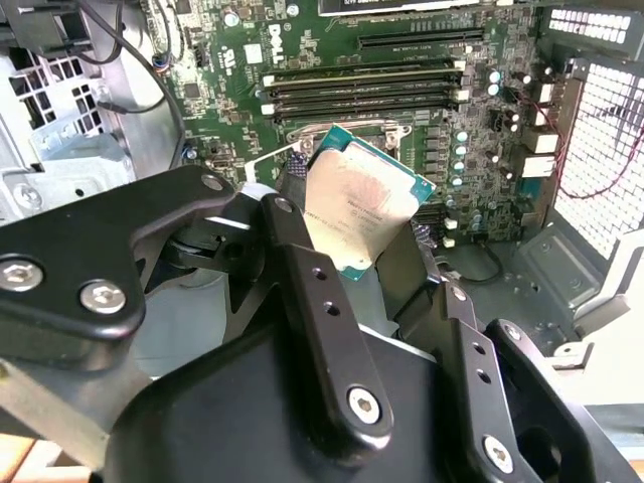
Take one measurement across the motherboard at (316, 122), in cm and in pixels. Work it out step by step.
Actual span ≈ 28.2 cm
Opposite edges: (185, 121), (533, 125)
Apparent span = √((533 - 185)² + (125 - 121)²) = 348 px
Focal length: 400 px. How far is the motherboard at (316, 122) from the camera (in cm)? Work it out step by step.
Depth = focal length × actual span / apparent span = 400 × 28.2 / 348 = 32.4 cm
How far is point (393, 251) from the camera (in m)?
0.151
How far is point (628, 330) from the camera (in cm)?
24.6
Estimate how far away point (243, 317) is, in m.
0.099
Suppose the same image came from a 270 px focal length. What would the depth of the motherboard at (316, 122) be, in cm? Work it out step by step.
Depth = focal length × actual span / apparent span = 270 × 28.2 / 348 = 21.9 cm
